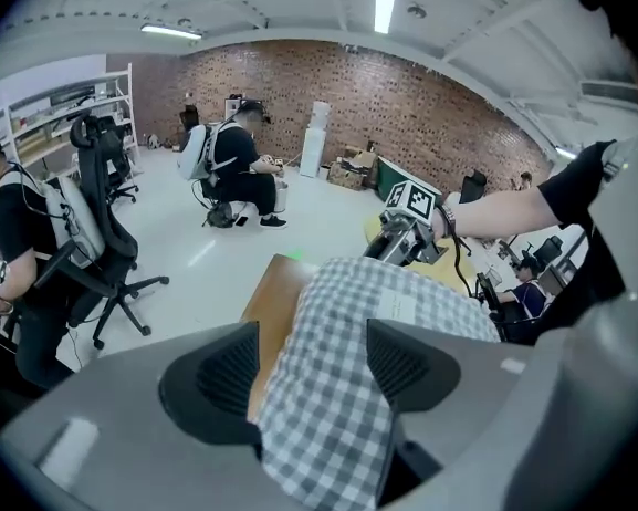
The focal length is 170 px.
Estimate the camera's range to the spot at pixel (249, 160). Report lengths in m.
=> about 0.983m
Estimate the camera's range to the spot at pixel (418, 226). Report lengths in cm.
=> about 27.2cm
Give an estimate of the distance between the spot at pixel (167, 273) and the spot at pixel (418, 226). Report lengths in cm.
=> about 136.2cm
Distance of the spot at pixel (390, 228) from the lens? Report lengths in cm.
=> about 30.5cm
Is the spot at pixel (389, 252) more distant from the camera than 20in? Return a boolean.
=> false
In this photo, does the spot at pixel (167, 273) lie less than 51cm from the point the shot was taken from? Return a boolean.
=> false
